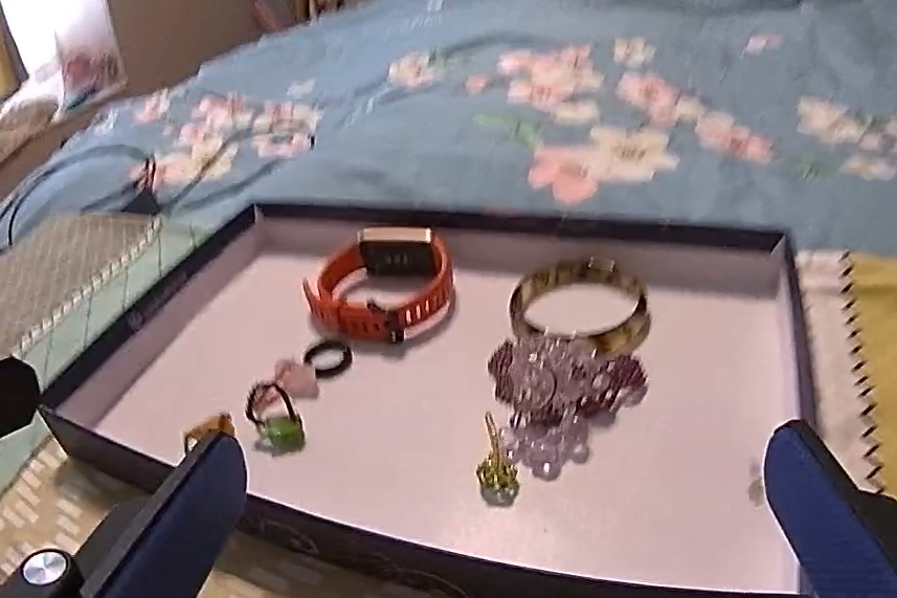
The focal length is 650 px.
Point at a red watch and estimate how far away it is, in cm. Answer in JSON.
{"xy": [390, 251], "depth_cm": 32.3}
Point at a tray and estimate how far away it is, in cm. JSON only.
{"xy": [657, 535], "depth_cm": 18.9}
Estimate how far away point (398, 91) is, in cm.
78.9
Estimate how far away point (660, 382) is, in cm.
24.9
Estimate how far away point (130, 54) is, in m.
2.15
